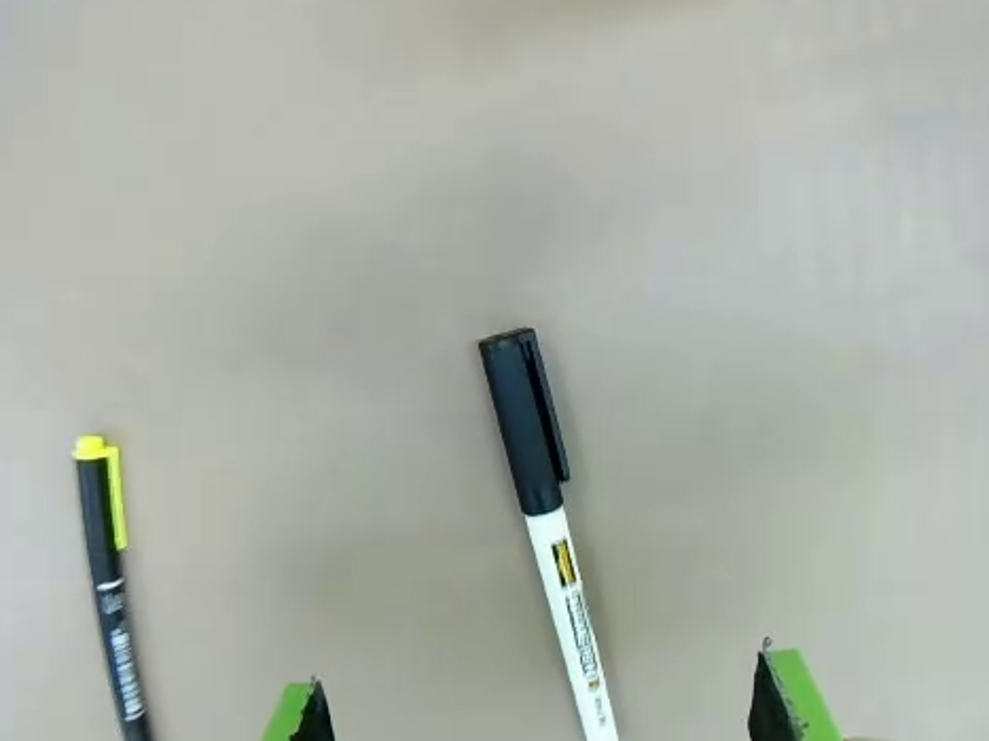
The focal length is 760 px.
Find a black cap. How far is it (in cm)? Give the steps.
Location: (513, 360)
Edges: (505, 332), (550, 511)
Apparent span = sqrt((550 - 505)^2 + (511 - 332)^2) = 185 px
Actual span ≈ 5.1 cm
Distance = focal length * actual span / apparent span = 760 * 5.1 / 185 = 21.0 cm
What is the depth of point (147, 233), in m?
0.203
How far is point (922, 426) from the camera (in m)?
0.215
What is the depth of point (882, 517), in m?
0.223
